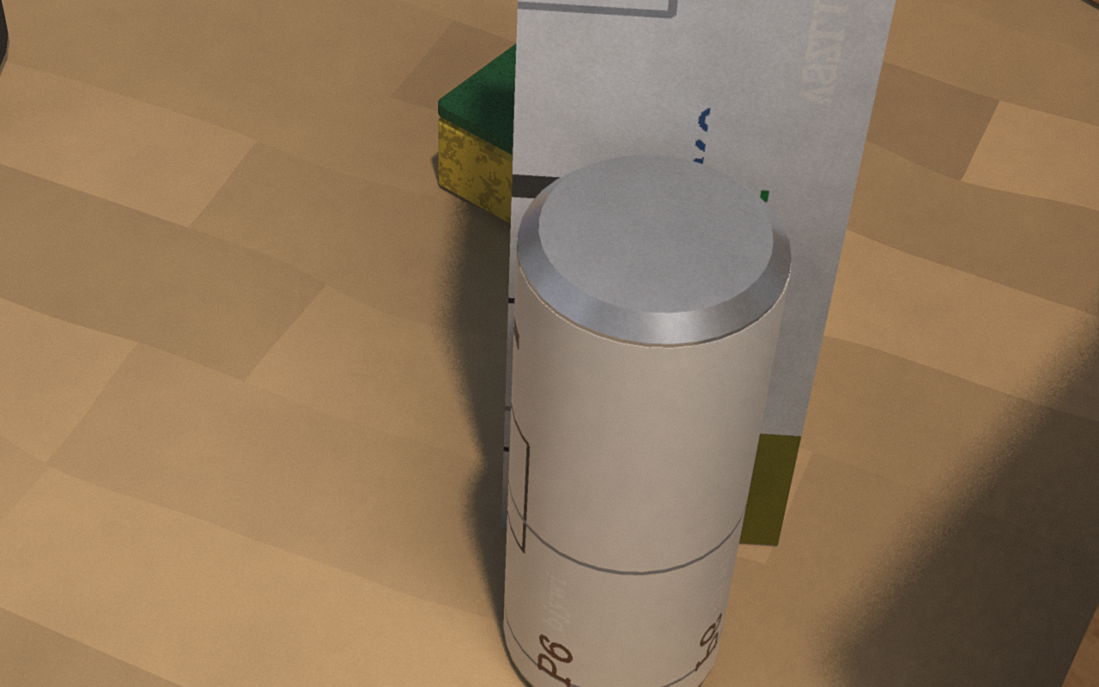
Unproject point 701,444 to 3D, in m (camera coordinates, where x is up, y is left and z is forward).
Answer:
(-0.020, -0.030, 0.342)

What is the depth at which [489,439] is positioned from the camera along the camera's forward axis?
0.473m

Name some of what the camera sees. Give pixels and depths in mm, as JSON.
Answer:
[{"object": "can", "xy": [635, 417], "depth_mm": 333}]

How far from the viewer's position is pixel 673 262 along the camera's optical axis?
328mm

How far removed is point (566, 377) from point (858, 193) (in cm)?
24.3

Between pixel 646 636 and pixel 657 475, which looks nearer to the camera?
pixel 657 475

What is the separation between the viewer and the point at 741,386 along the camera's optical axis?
0.336 m

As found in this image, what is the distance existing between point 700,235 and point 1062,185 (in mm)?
263

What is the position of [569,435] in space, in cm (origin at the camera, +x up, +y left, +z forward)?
(-1.8, -0.4, 34.4)

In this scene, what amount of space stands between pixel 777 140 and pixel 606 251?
0.165ft

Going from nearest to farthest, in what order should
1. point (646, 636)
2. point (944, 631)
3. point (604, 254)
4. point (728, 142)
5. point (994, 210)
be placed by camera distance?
point (604, 254), point (728, 142), point (646, 636), point (944, 631), point (994, 210)

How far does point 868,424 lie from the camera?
1.582 feet

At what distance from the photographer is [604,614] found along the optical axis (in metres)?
0.380

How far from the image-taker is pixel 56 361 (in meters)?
0.487

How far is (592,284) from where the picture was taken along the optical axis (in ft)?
1.060

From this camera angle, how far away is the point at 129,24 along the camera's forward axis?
0.597m

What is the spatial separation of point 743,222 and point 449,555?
0.484 ft

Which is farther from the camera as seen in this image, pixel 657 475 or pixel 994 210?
pixel 994 210
